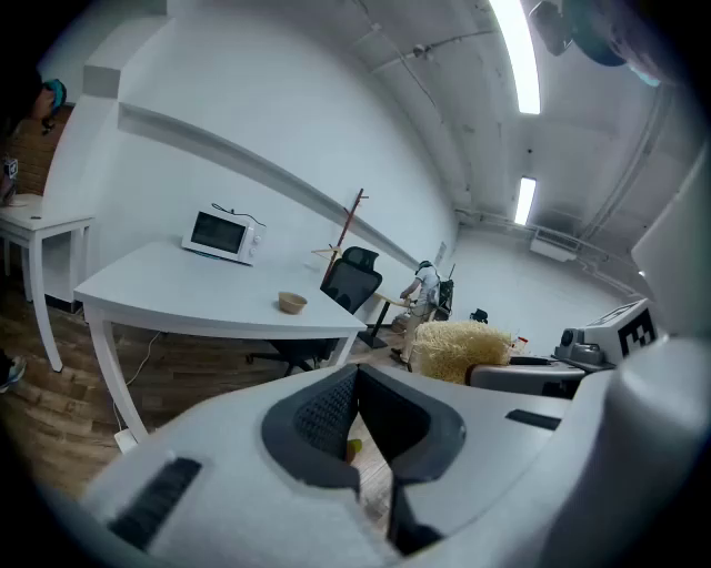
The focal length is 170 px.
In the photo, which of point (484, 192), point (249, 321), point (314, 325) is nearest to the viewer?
point (249, 321)

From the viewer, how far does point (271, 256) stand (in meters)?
1.46

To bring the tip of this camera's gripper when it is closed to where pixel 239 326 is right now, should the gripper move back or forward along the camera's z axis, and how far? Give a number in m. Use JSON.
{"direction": "forward", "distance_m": 0.302}

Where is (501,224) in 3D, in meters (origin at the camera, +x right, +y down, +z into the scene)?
(3.344, -1.344, 3.015)

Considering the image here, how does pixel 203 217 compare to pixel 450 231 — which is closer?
pixel 203 217

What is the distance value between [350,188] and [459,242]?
374.9 centimetres

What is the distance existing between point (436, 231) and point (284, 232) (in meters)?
2.90

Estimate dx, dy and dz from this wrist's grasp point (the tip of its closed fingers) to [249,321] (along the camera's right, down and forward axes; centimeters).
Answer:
(-31.5, 5.7, 32.3)

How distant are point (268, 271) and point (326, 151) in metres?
1.19

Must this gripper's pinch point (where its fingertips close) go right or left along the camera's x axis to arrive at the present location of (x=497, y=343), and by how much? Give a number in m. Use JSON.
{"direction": "right", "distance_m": 0.112}

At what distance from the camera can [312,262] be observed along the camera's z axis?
178.0cm

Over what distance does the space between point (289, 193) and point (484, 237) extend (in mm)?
4515

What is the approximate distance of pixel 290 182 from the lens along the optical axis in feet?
4.33

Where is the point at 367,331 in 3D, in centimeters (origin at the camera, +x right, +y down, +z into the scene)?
(19.1, 79.5, 269.6)

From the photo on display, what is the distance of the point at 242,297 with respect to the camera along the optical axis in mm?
537

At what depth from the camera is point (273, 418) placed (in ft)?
0.16

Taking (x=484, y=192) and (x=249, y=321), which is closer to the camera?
(x=249, y=321)

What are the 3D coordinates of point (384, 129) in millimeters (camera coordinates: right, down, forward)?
(347, -1824, 1555)

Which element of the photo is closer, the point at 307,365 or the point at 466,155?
the point at 307,365

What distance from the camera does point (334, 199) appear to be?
5.001ft

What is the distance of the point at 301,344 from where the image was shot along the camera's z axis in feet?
3.14

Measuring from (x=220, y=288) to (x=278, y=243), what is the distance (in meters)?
1.04

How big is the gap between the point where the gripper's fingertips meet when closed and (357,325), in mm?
665

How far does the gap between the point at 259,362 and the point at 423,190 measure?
3.13 m

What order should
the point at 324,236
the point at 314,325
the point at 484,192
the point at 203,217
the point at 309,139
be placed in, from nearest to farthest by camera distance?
the point at 314,325 → the point at 203,217 → the point at 309,139 → the point at 324,236 → the point at 484,192

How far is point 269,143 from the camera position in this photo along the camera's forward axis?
3.175 ft

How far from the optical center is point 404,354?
2.28 meters
